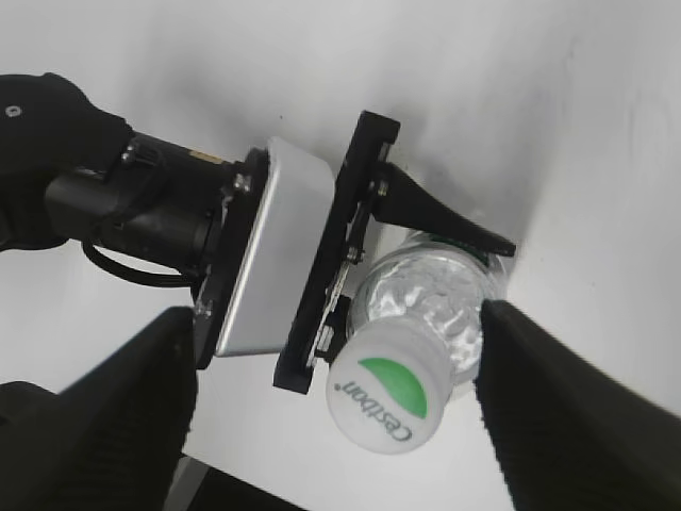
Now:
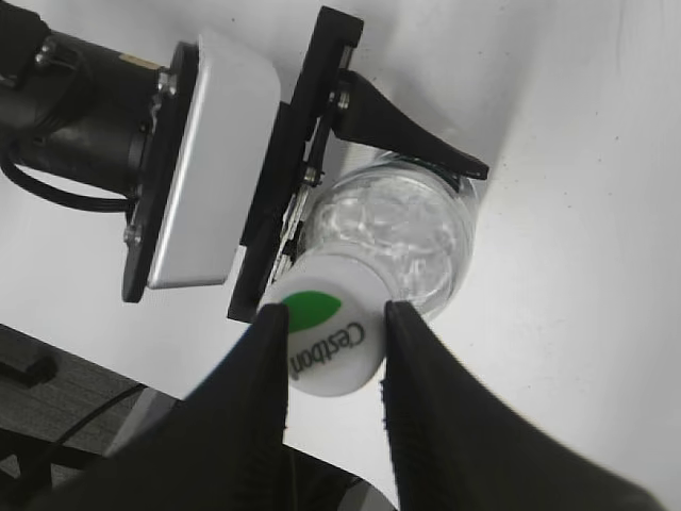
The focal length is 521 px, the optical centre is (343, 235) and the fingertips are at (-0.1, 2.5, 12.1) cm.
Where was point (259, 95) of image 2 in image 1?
[318, 192]
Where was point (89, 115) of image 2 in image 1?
[163, 204]
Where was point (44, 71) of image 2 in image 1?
[128, 167]
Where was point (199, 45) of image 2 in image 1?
[269, 151]
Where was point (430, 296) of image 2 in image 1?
[473, 363]
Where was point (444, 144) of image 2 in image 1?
[475, 226]
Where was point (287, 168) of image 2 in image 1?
[333, 248]
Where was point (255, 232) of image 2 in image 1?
[302, 306]
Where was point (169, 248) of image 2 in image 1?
[236, 321]
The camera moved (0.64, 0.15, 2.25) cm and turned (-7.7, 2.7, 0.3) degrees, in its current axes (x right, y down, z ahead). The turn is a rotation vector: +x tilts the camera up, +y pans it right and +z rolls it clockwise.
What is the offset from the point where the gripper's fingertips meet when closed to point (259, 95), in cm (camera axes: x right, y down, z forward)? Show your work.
Match in image 1: (318, 192)
Lens distortion: small
Corrected for the turn = (318, 192) rotated by (7.7, -2.7, -0.3) degrees = (292, 120)
Shift in x = 292 - 259 = 33 px
Pixels from centre = 292 - 343 = -51 px
Depth = (focal length * move right - pixels from centre * move ahead) / shift = (521 * 0.64 - (-51) * 2.25) / 33 = (333.44 - (-114.75)) / 33 = 448.19 / 33 = 13.6 cm
Right of the camera = (x - centre x) * depth / focal length = (259 - 343) * 13.6 / 521 = -2.2 cm
Down from the camera = (y - centre y) * depth / focal length = (95 - 235) * 13.6 / 521 = -3.7 cm
Offset = (right, down, depth) - fingertips = (-2.2, -3.7, 13.6) - (-0.1, 2.5, 12.1) = (-2.1, -6.2, 1.5) cm
Is that point where the fingertips would close? no
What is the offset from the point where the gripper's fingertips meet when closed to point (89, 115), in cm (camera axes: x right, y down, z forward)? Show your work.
Match in image 1: (163, 204)
Lens distortion: small
Corrected for the turn = (163, 204) rotated by (7.7, -2.7, -0.3) degrees = (131, 133)
Shift in x = 131 - 89 = 42 px
Pixels from centre = 131 - 343 = -212 px
Depth = (focal length * move right - pixels from centre * move ahead) / shift = (521 * 0.64 - (-212) * 2.25) / 42 = (333.44 - (-477)) / 42 = 810.44 / 42 = 19.3 cm
Right of the camera = (x - centre x) * depth / focal length = (89 - 343) * 19.3 / 521 = -9.4 cm
Down from the camera = (y - centre y) * depth / focal length = (115 - 235) * 19.3 / 521 = -4.4 cm
Offset = (right, down, depth) - fingertips = (-9.4, -4.4, 19.3) - (-0.1, 2.5, 12.1) = (-9.3, -6.9, 7.2) cm
Is that point where the fingertips would close? no
